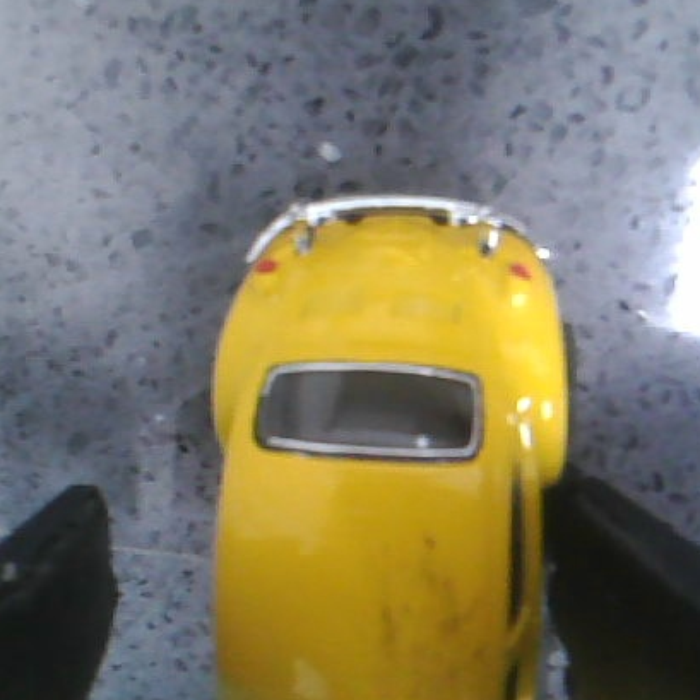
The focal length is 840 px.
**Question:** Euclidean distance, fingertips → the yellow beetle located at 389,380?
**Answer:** 4.1 centimetres

